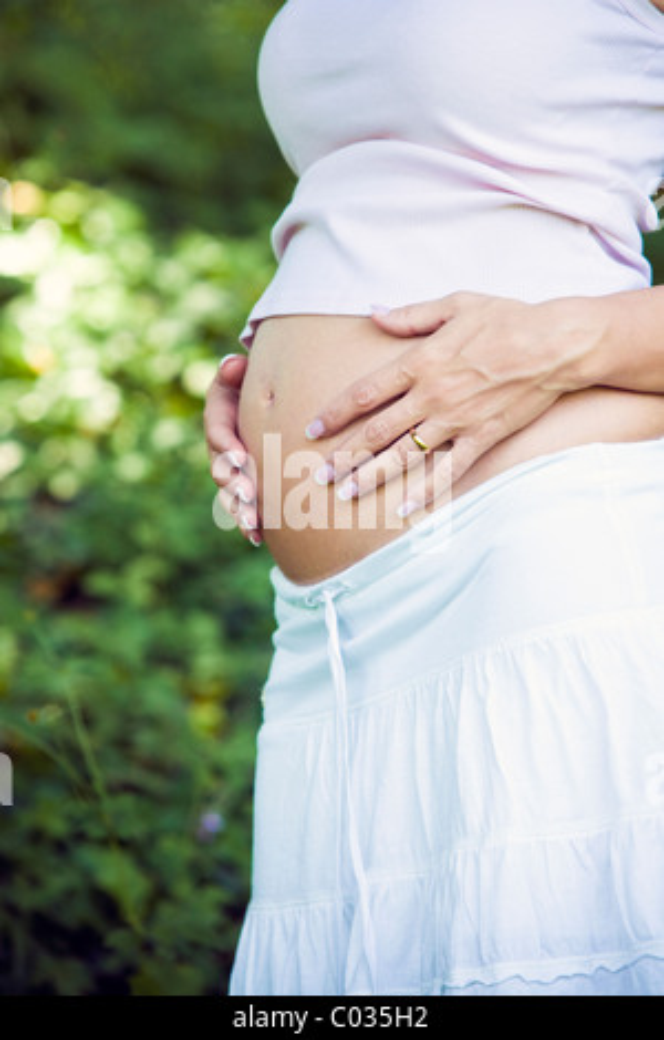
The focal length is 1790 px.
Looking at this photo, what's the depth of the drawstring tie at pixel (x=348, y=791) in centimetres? Around 108.9 cm.
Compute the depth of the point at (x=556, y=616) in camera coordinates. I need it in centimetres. It's about 99.4 cm away.
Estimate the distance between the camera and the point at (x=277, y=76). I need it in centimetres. 117.1 cm, roughly.
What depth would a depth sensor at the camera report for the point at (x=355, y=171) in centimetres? I'd say 111.5 cm.
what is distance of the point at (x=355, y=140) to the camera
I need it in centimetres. About 113.0 cm.
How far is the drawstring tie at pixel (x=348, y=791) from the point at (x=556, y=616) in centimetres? It's about 18.6 cm.
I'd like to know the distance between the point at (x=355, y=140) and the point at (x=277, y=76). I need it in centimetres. It's about 8.2 cm.
